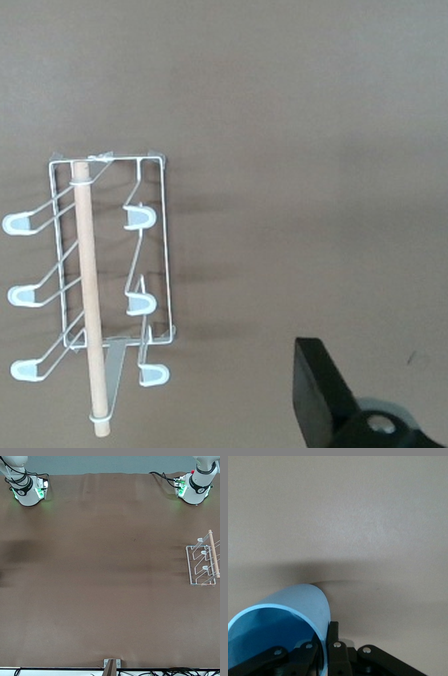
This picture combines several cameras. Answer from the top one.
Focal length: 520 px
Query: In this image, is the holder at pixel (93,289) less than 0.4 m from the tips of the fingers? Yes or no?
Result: yes
